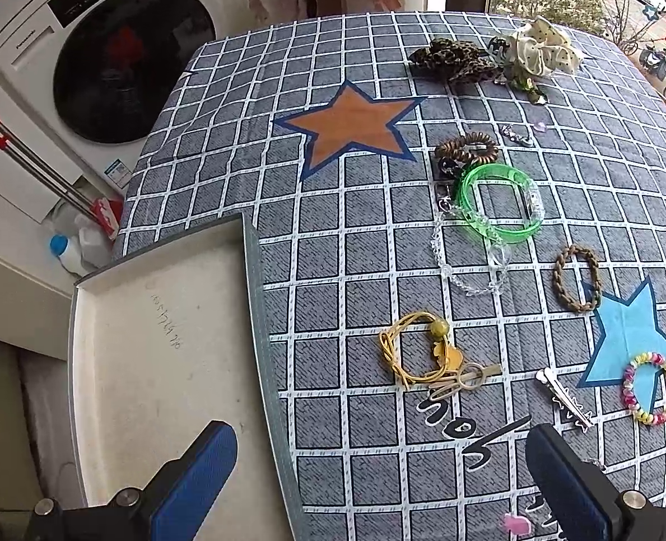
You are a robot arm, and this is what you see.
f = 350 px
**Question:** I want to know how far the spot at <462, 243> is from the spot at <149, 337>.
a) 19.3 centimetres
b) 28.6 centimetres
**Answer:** b)

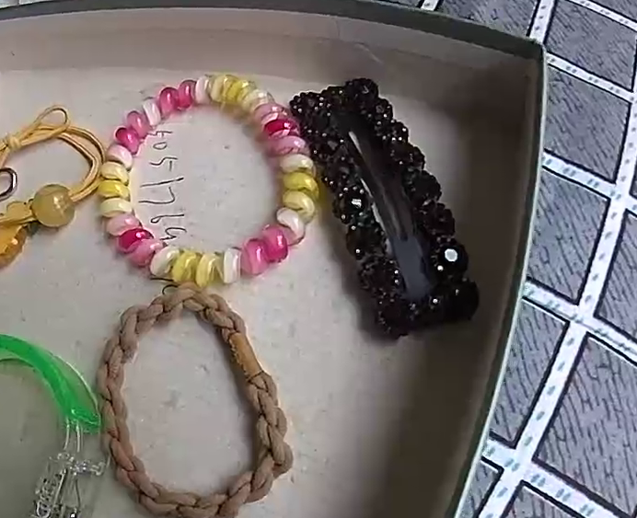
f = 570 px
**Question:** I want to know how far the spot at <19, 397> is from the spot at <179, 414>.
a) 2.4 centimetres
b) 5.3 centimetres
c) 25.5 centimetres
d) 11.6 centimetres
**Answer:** b)

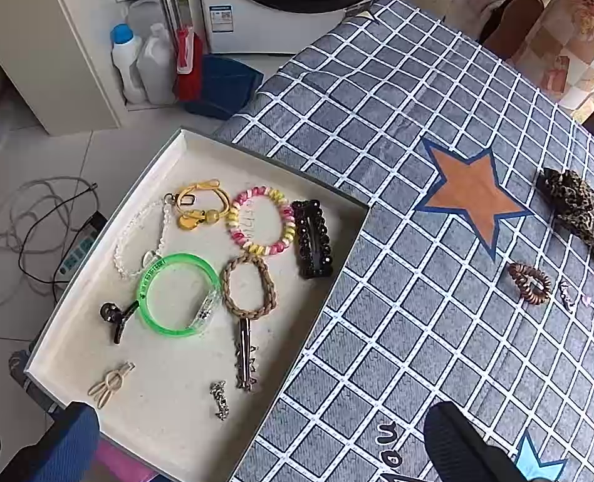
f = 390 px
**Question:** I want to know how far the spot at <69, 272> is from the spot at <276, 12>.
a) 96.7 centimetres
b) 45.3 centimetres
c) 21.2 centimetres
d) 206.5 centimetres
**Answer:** a)

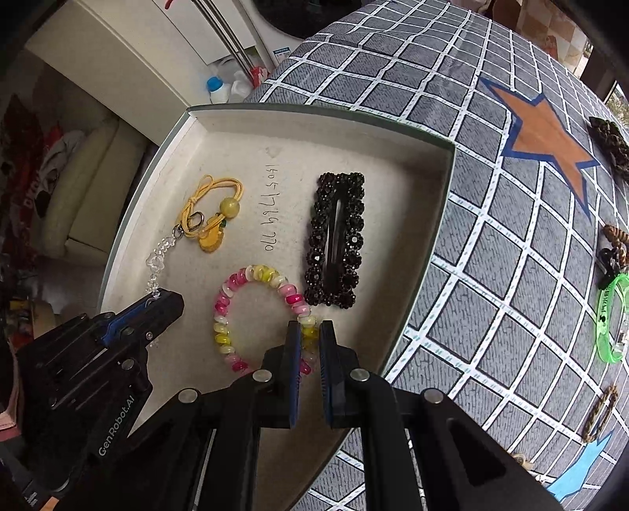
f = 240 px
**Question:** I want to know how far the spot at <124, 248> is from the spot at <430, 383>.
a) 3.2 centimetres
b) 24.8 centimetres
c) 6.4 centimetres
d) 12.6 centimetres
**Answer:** b)

